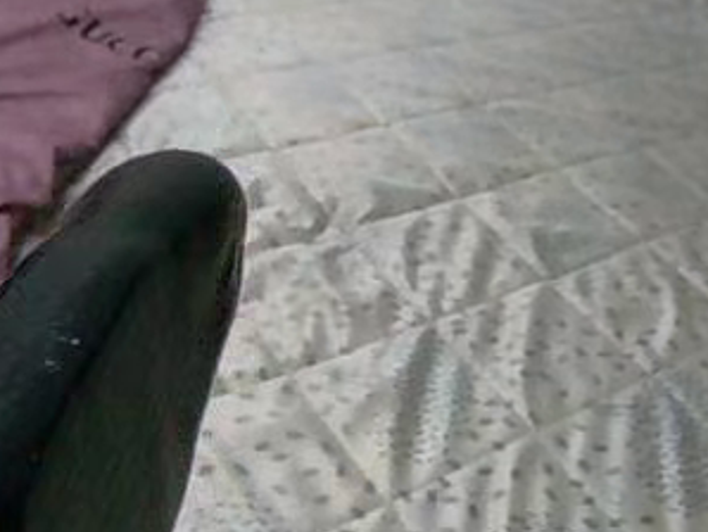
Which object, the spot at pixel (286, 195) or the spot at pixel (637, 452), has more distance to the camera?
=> Measured from the camera, the farther of the spot at pixel (286, 195) and the spot at pixel (637, 452) is the spot at pixel (286, 195).
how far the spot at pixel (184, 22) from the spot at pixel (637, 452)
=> The distance of the spot at pixel (184, 22) from the spot at pixel (637, 452) is about 19.7 inches.
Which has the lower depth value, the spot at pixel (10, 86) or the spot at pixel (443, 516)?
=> The nearer to the camera, of the spot at pixel (10, 86) and the spot at pixel (443, 516), is the spot at pixel (443, 516).
